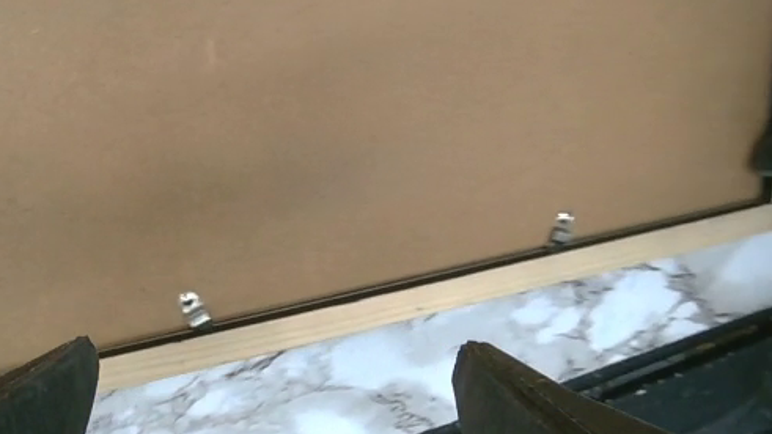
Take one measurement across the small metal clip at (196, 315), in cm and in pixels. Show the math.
Real size ≈ 1.7 cm
Opposite edges: (185, 293), (203, 329)
Size in pixels = √((203 - 185)² + (329 - 293)²) = 40 px
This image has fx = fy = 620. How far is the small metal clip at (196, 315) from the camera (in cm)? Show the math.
Depth = focal length · real size / size in pixels = 620 · 1.7 / 40 = 26.4 cm
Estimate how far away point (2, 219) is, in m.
0.24
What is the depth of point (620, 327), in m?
0.33
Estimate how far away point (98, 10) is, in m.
0.23
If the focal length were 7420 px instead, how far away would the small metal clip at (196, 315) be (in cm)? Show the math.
Depth = focal length · real size / size in pixels = 7420 · 1.7 / 40 = 315.4 cm
